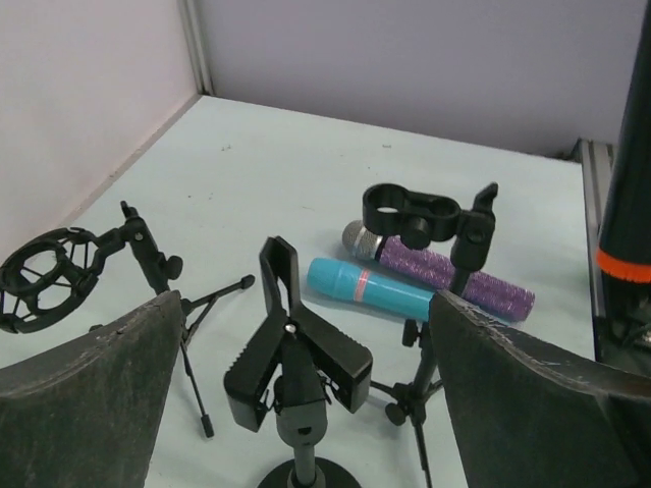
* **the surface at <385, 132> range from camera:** 78.8 centimetres
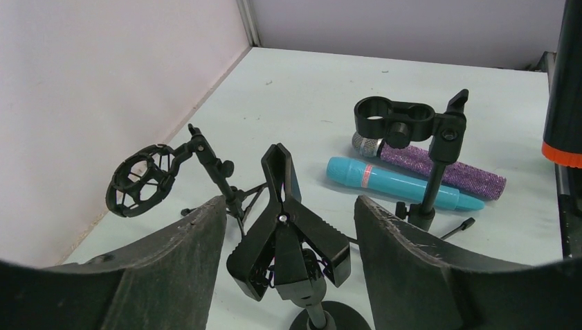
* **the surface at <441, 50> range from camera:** 71.1 centimetres
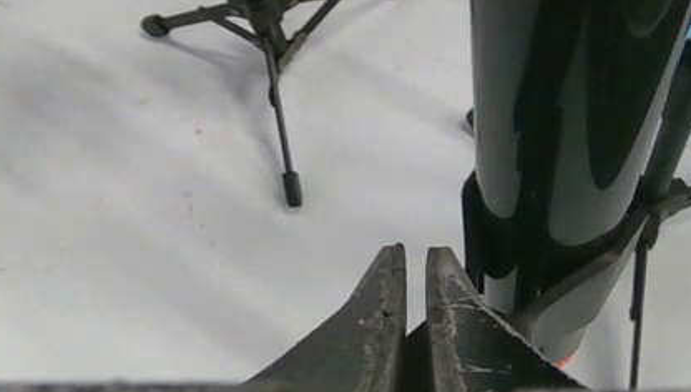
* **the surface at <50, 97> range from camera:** 52.5 centimetres
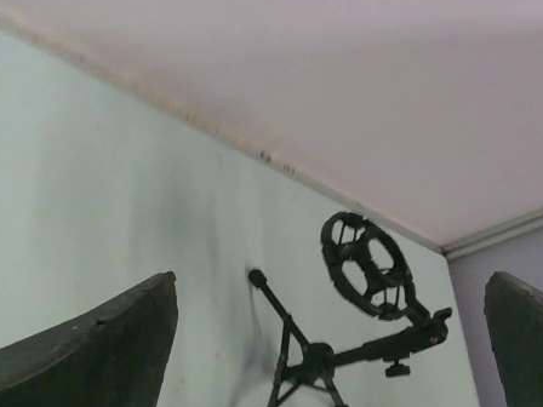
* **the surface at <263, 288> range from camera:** 55.5 centimetres
